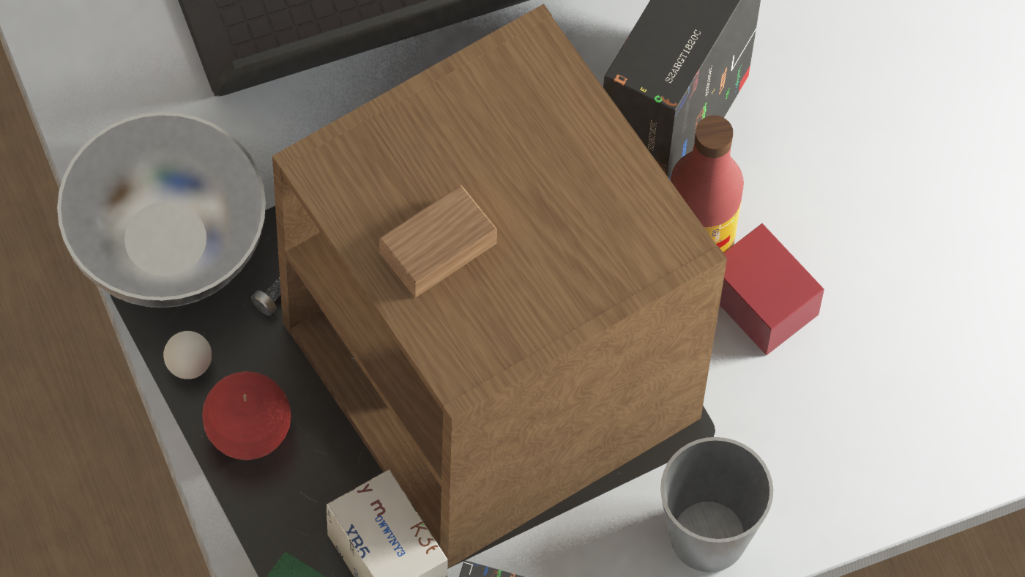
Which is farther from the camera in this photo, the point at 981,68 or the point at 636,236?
the point at 981,68

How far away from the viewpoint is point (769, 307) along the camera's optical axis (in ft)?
11.855

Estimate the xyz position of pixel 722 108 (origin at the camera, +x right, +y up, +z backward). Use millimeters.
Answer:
(179, 153, -3716)

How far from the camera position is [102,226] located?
367.7cm

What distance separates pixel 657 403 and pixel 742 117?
33.0 centimetres

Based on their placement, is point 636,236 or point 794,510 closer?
point 636,236

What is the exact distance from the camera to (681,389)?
3539 millimetres

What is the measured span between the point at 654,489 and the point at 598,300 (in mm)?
329

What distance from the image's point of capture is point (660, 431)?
359.8 centimetres

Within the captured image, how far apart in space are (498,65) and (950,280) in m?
0.506

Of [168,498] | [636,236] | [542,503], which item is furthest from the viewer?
[168,498]

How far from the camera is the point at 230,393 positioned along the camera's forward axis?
3560 mm

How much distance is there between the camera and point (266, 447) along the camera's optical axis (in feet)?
11.703

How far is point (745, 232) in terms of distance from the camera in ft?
12.144

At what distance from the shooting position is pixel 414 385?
11.338ft

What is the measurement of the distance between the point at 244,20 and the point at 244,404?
1.258 feet

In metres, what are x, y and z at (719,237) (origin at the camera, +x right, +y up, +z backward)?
(0.170, 0.042, -3.601)
